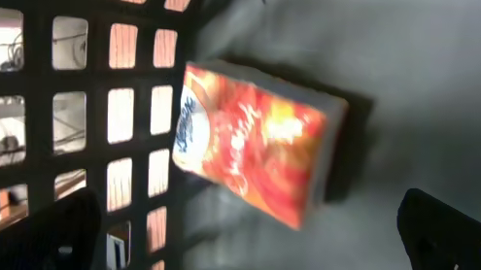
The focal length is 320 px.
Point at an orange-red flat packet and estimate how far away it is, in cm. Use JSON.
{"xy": [258, 153], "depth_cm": 12.9}
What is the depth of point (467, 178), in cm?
11.6
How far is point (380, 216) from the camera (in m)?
0.134
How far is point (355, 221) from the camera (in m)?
0.141
